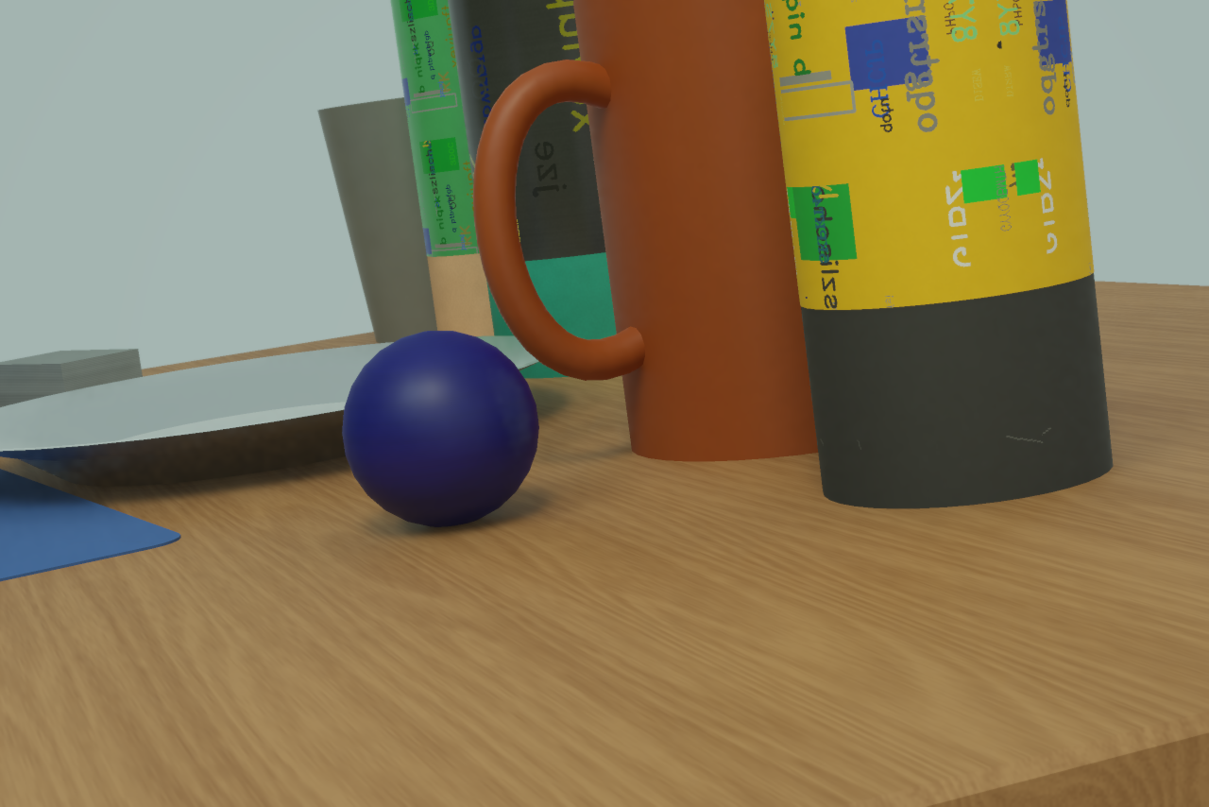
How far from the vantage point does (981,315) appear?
1.326ft

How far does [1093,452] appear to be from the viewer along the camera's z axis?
1.372 feet

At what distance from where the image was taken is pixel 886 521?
1.329 ft

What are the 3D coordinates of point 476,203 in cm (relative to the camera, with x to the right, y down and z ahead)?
(-3.0, -4.7, 49.2)

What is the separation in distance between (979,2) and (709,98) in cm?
9.8

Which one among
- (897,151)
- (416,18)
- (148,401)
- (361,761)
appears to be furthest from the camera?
(416,18)

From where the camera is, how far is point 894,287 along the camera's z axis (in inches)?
16.01

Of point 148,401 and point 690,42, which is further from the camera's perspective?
point 148,401

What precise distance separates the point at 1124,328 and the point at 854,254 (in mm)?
256

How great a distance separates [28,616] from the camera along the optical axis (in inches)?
16.64

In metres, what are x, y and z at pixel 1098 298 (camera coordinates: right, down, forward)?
(0.172, -0.037, 0.731)

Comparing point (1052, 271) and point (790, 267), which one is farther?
point (790, 267)

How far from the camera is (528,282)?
0.495 meters

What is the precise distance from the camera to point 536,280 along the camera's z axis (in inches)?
27.77

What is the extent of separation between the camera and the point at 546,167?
0.696 metres

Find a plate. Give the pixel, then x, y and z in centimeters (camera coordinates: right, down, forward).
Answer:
[195,411], at (-13.3, 0.3, 68.2)

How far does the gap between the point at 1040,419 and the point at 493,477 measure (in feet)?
0.376

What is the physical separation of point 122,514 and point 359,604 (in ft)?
0.525
